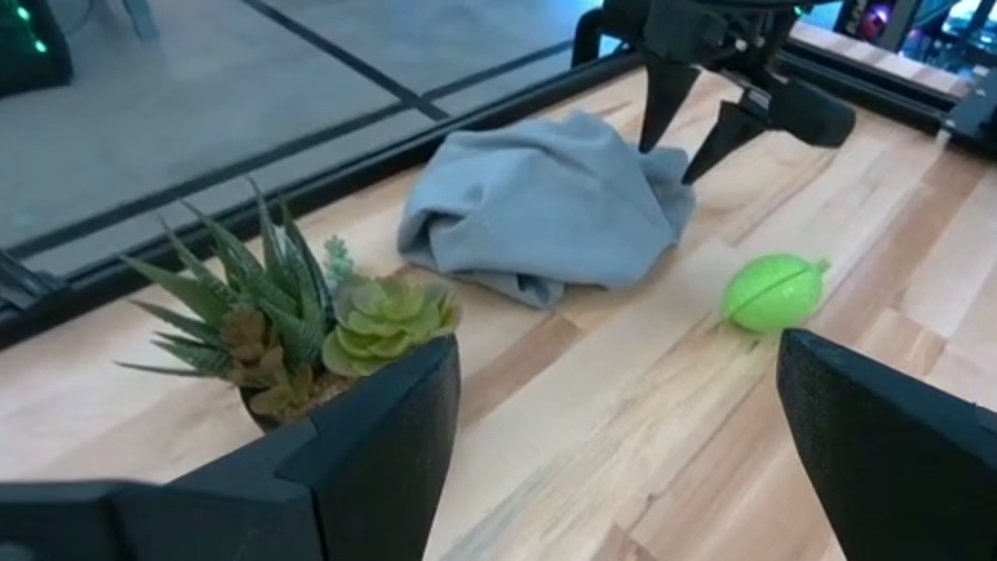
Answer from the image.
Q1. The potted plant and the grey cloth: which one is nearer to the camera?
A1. potted plant

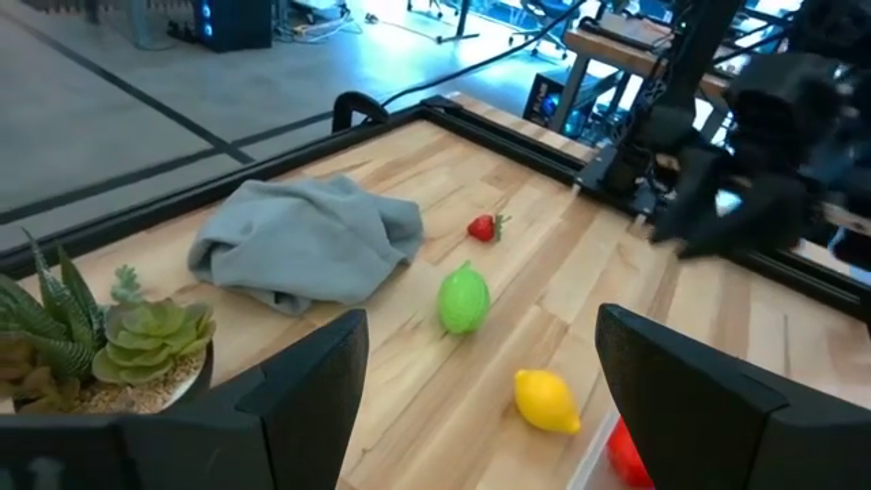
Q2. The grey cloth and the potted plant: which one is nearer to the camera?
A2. potted plant

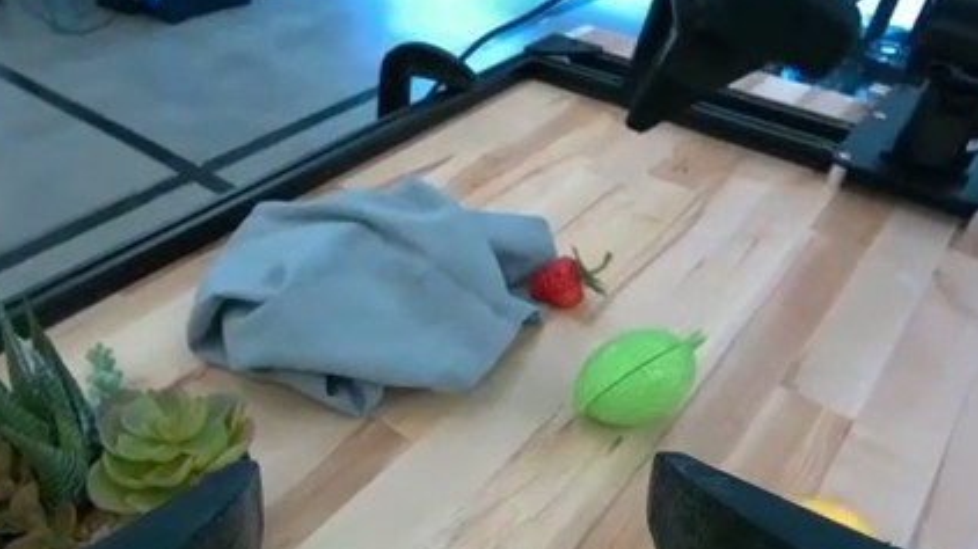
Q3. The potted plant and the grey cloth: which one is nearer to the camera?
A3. potted plant

